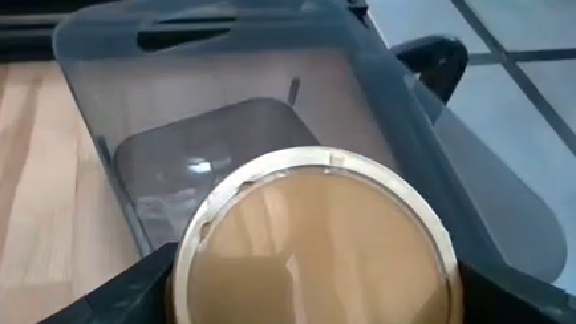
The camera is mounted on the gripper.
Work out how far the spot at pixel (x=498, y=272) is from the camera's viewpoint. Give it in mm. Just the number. 87
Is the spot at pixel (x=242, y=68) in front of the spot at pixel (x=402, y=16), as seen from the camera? Yes
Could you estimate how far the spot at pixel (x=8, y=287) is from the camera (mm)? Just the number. 195
